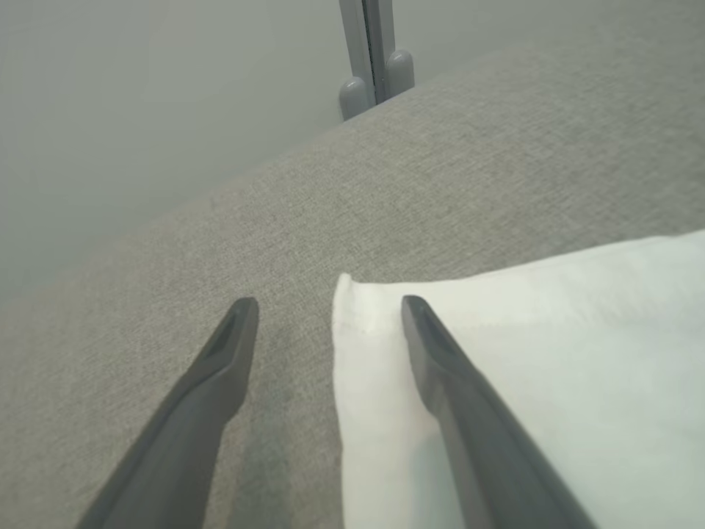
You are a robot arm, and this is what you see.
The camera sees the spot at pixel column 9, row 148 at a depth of 329 millimeters.
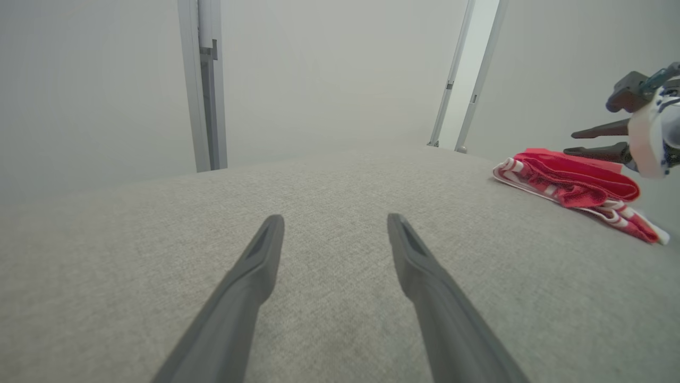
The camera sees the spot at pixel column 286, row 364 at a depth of 93 millimeters.
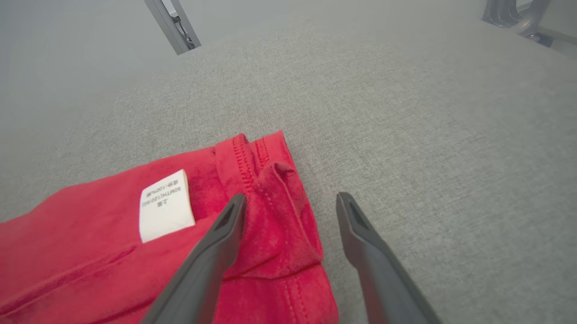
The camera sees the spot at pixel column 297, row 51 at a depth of 215 millimeters.
